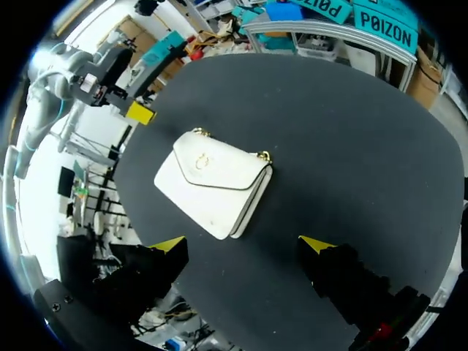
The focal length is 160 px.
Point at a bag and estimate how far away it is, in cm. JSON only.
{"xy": [215, 180], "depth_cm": 23.1}
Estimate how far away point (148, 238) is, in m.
0.346
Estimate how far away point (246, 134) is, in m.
0.304
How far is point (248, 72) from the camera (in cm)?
36.7
